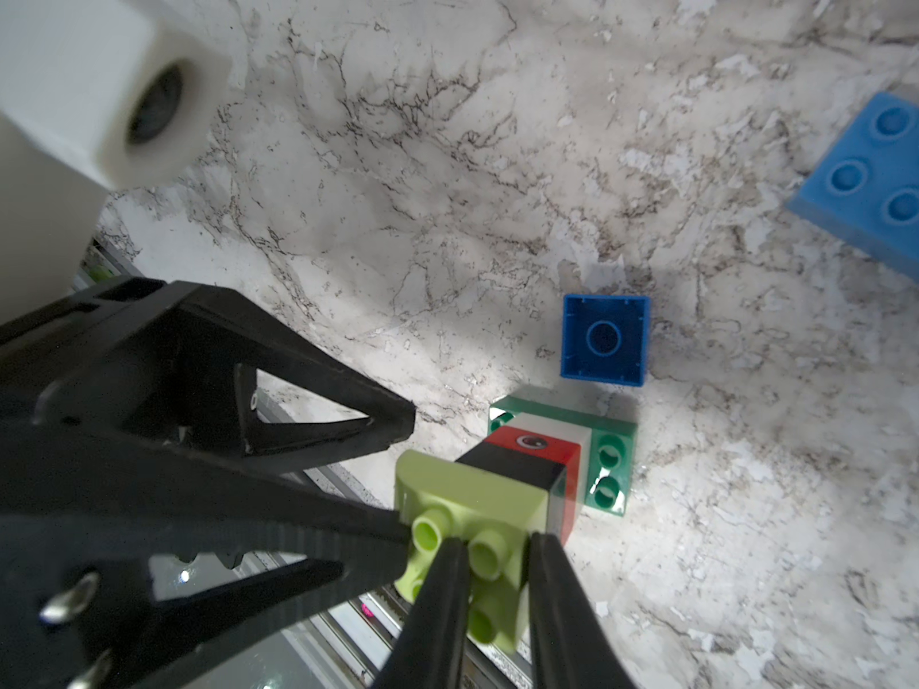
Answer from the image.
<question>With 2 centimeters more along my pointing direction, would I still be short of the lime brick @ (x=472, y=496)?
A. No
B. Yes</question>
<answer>A</answer>
